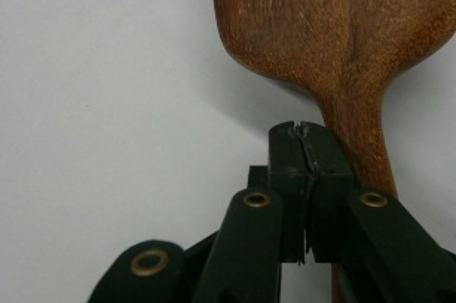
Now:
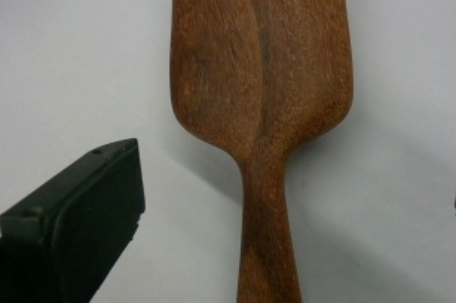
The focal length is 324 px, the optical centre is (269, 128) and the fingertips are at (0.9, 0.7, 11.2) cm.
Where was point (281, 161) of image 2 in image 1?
[378, 92]
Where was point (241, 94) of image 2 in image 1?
[319, 5]
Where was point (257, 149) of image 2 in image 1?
[348, 77]
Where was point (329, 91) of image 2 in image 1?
out of view
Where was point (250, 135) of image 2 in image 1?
[336, 60]
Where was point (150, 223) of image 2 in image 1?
[183, 182]
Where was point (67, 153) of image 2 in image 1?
[82, 99]
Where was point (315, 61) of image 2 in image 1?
out of view
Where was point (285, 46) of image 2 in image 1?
out of view
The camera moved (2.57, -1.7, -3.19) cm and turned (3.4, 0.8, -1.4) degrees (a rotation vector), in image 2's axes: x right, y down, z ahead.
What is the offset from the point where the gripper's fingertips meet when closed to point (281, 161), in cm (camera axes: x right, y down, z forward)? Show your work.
Same point in image 1: (378, 92)
Lens distortion: small
Corrected for the turn = (378, 92) rotated by (-3.4, -0.8, 1.4) degrees = (373, 114)
Shift in x = 373 - 281 = 92 px
Pixels from centre = 373 - 269 = 104 px
Depth = (focal length · move right - pixels from centre · move ahead) / shift = (324 · 2.57 - 104 · (-3.19)) / 92 = (832.68 - (-331.76)) / 92 = 1164.44 / 92 = 12.7 cm
Right of the camera = (x - centre x) · depth / focal length = (281 - 269) · 12.7 / 324 = 0.5 cm
Down from the camera = (y - centre y) · depth / focal length = (161 - 128) · 12.7 / 324 = 1.3 cm
From the fingertips = (right, down, depth) - fingertips = (0.5, 1.3, 12.7) - (0.9, 0.7, 11.2) = (-0.4, 0.6, 1.5) cm
Is that point where the fingertips would close? maybe
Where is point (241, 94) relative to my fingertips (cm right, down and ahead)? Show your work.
Same point in image 1: (319, 5)
Lens distortion: small
Corrected for the turn = (319, 5) rotated by (-3.4, -0.8, 1.4) degrees = (316, 28)
Shift in x = 316 - 241 = 75 px
Pixels from centre = 316 - 269 = 47 px
Depth = (focal length · move right - pixels from centre · move ahead) / shift = (324 · 2.57 - 47 · (-3.19)) / 75 = (832.68 - (-149.93)) / 75 = 982.61 / 75 = 13.1 cm
Right of the camera = (x - centre x) · depth / focal length = (241 - 269) · 13.1 / 324 = -1.1 cm
Down from the camera = (y - centre y) · depth / focal length = (94 - 128) · 13.1 / 324 = -1.4 cm
From the fingertips = (right, down, depth) - fingertips = (-1.1, -1.4, 13.1) - (0.9, 0.7, 11.2) = (-2.0, -2.1, 1.9) cm
Is that point where the fingertips would close? no
